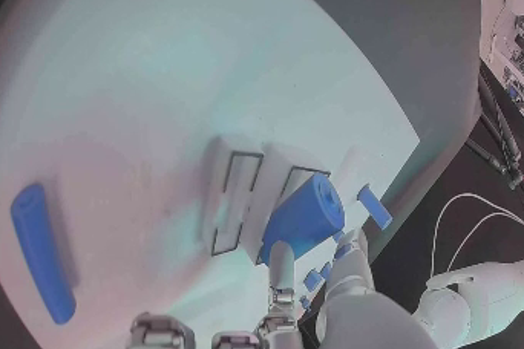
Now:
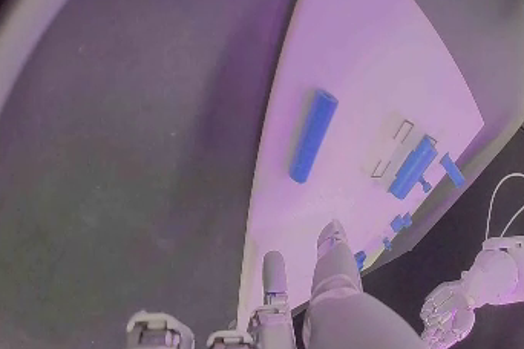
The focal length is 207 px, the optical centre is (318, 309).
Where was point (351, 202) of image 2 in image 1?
[212, 285]
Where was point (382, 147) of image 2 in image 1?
[213, 208]
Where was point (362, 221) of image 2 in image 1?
[251, 294]
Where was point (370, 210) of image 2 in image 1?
[257, 280]
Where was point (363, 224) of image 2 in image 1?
[256, 295]
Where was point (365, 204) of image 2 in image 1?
[242, 277]
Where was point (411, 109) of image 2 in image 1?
[265, 127]
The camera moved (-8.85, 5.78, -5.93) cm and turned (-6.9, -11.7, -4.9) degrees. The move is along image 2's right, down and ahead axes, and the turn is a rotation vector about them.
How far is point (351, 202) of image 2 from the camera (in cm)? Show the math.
Match in image 1: (212, 285)
Lens distortion: too large to triangulate
Depth by eye ≈ 22.4 cm
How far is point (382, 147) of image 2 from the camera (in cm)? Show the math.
Match in image 1: (213, 208)
Lens distortion: too large to triangulate
Depth by eye ≈ 15.9 cm
